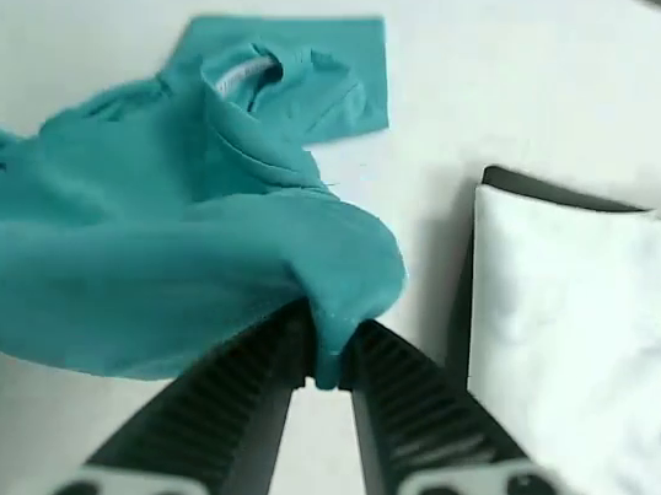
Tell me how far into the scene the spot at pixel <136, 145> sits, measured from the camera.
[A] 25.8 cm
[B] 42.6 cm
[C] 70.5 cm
[A]
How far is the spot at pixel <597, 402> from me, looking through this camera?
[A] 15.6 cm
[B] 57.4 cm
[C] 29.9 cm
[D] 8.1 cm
[C]
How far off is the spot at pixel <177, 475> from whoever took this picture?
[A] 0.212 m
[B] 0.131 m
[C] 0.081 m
[C]
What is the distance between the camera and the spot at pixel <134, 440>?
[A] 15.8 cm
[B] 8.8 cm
[B]
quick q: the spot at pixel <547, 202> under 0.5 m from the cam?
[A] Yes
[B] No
[A]
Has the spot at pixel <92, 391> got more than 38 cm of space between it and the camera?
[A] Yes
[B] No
[B]
